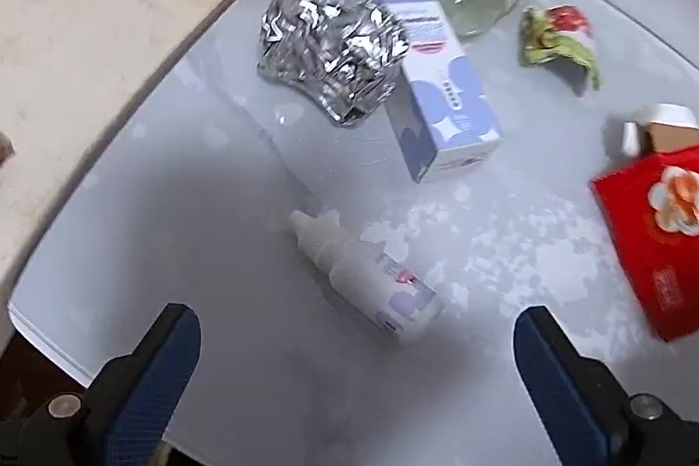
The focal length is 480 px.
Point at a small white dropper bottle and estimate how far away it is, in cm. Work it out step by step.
Location: (372, 279)
Opposite edges: (338, 293), (382, 244)
Apparent size = √((382 − 338)² + (293 − 244)²) = 66 px
Real size ≈ 2.7 cm
Distance from the camera = focal length × real size / apparent size = 480 × 2.7 / 66 = 19.6 cm
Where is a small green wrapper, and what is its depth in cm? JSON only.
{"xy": [560, 38], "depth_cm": 25.6}
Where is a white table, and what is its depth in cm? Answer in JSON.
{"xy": [257, 379], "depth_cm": 18.1}
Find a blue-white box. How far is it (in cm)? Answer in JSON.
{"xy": [441, 95], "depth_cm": 20.9}
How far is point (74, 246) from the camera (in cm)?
18.5
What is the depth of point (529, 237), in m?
0.232
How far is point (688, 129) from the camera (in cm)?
22.7
